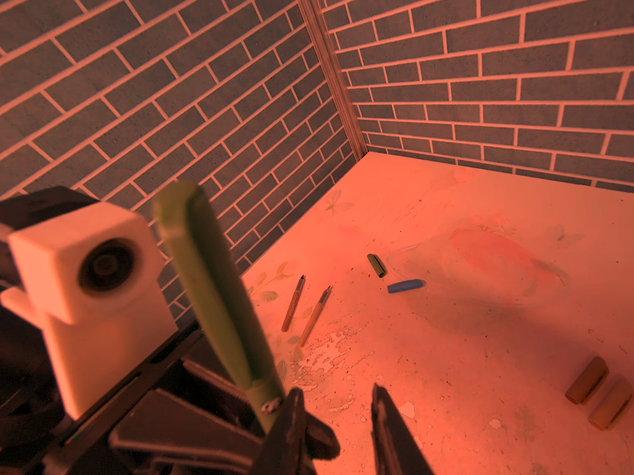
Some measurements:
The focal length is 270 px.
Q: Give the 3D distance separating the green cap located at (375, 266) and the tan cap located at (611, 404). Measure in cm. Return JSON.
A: {"value_cm": 34.1}
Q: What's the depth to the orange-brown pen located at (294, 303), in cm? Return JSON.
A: {"value_cm": 54.6}
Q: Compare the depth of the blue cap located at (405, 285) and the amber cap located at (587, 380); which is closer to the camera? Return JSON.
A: {"value": "amber cap"}
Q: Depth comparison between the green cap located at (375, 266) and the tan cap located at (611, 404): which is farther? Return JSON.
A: {"value": "green cap"}
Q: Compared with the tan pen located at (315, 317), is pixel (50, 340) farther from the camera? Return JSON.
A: {"value": false}
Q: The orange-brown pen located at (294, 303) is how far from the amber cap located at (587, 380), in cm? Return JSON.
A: {"value_cm": 44.1}
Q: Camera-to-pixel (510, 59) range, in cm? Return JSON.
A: {"value_cm": 41.6}
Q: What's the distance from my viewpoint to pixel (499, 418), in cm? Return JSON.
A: {"value_cm": 29.3}
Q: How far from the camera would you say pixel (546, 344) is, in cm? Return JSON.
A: {"value_cm": 31.7}
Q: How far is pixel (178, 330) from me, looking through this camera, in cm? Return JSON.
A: {"value_cm": 14.9}
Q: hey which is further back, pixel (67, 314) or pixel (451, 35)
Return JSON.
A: {"value": "pixel (451, 35)"}
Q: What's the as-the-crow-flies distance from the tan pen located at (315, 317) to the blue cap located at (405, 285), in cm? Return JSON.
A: {"value_cm": 17.5}
